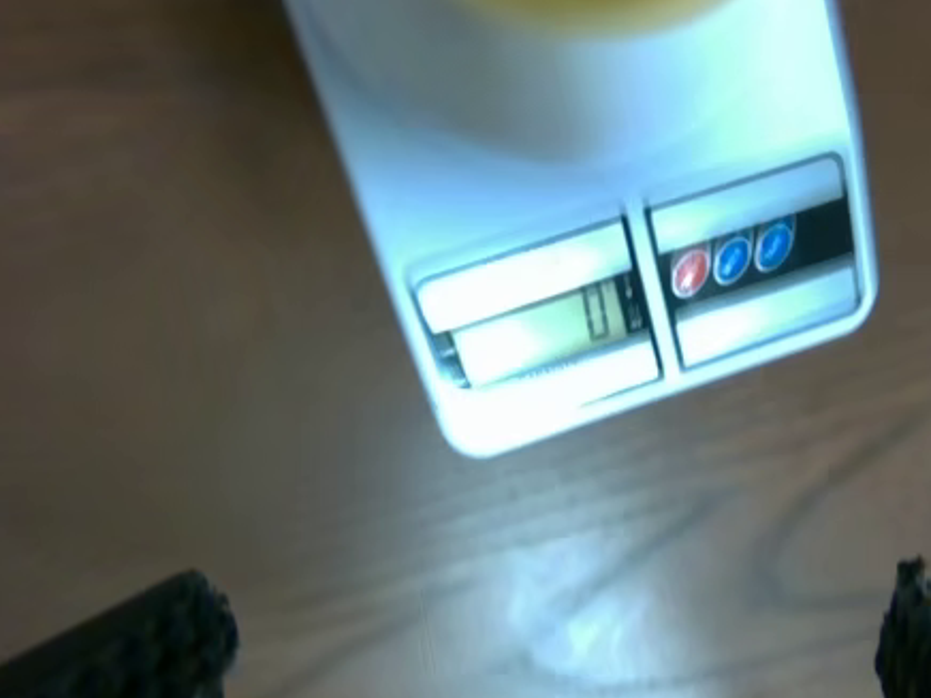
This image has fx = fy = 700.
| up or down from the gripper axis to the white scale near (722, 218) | up |
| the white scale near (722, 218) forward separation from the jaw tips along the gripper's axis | 0.147 m |
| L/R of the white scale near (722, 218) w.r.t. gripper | right |
